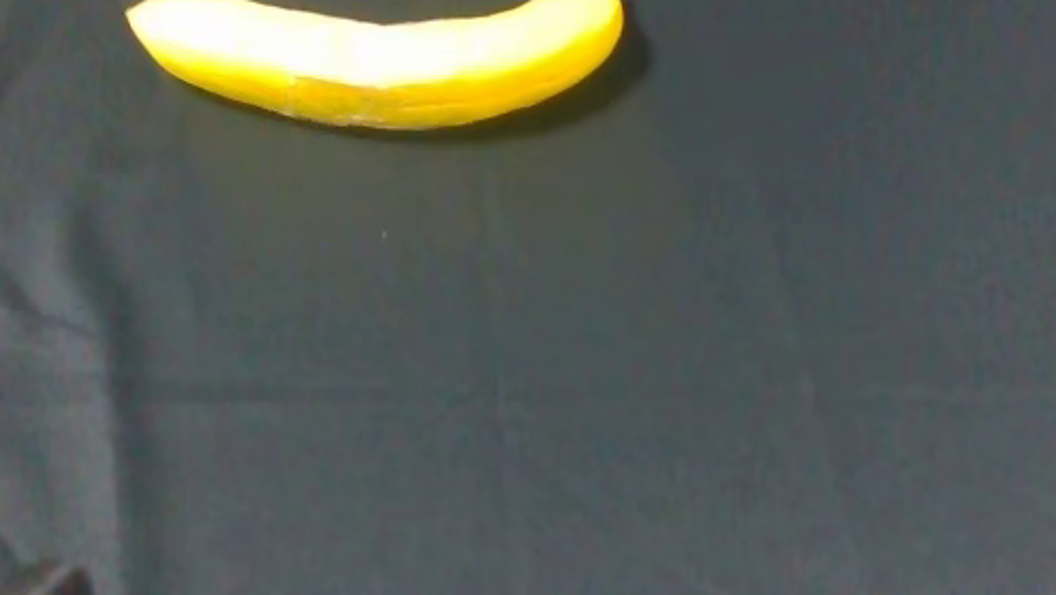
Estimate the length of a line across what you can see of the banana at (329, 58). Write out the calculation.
True size ≈ 17.2 cm
Opposite edges: (161, 67), (614, 45)
Apparent size = sqrt((614 - 161)^2 + (67 - 45)^2) = 454 px
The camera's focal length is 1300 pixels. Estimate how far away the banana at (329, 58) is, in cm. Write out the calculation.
Depth = focal length * true size / apparent size = 1300 * 17.2 / 454 = 49.3 cm
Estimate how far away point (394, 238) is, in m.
0.458
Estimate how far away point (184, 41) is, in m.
0.486
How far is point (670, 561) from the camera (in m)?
0.384
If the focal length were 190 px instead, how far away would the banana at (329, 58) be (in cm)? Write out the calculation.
Depth = focal length * true size / apparent size = 190 * 17.2 / 454 = 7.2 cm
